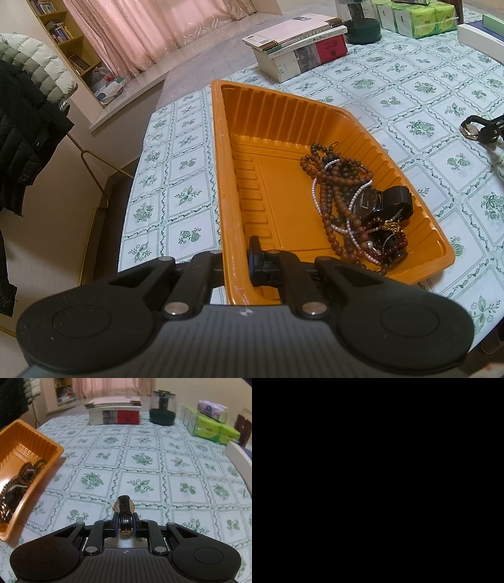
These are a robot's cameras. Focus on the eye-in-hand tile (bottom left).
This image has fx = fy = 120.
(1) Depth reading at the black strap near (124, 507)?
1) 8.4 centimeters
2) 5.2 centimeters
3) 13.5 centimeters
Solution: 3
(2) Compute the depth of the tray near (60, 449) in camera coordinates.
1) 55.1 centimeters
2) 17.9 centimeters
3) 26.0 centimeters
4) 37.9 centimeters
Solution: 3
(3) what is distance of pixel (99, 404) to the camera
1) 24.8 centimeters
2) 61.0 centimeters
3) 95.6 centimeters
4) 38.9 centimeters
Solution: 4
